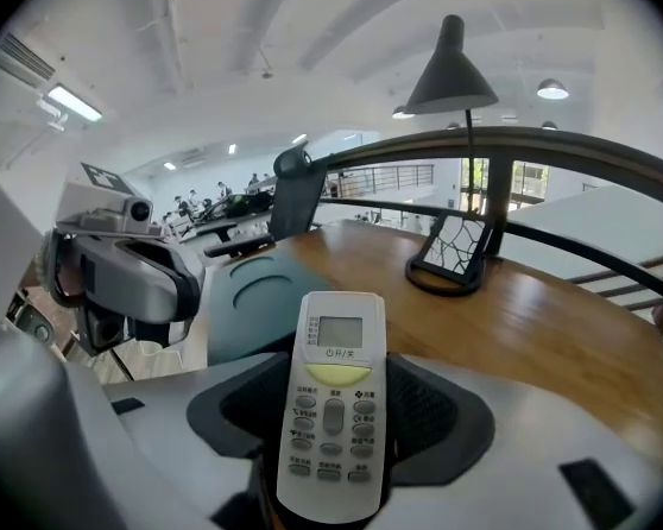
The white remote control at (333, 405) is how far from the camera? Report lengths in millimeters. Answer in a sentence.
It's about 73 mm away.
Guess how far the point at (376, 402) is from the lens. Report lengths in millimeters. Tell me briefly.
Depth: 73 mm.
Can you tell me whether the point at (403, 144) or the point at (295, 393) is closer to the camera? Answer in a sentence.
The point at (295, 393) is closest.
